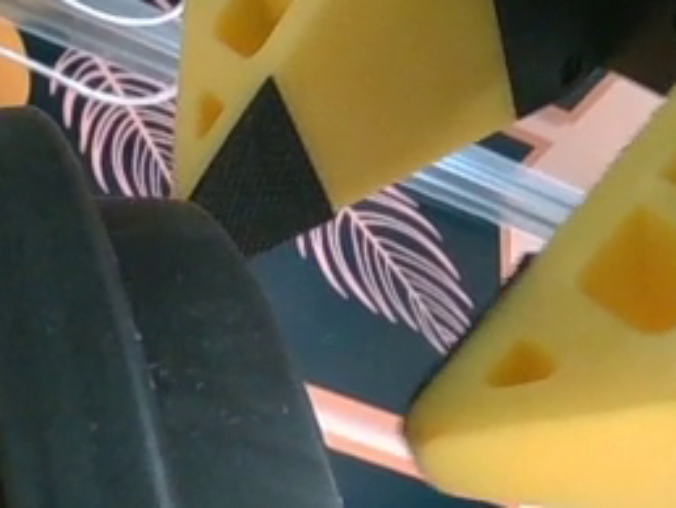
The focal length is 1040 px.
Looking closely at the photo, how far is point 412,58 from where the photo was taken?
0.146 m

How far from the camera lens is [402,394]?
744 mm

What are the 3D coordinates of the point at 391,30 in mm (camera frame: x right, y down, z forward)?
(7, -30, 140)

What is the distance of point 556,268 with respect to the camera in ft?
0.332

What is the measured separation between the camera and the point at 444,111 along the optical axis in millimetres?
156

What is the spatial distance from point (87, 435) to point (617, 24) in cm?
13.4

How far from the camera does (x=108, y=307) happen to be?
0.062 metres

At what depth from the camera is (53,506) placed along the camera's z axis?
0.055 metres

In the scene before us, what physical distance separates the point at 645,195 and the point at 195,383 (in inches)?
2.03

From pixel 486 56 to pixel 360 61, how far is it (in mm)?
26

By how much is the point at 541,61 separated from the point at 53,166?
111mm

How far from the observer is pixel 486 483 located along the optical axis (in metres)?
0.108

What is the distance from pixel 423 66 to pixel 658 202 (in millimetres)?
58

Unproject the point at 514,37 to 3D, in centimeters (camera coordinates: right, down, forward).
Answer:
(2.6, -3.3, 15.9)

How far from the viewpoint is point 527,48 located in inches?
6.39

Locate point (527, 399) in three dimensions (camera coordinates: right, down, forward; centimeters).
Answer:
(1.7, 1.3, 10.0)

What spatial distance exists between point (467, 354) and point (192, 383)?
44 millimetres

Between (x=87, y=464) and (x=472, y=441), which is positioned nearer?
(x=87, y=464)

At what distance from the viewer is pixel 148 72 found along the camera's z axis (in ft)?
2.609

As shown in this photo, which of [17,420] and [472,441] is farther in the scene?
[472,441]
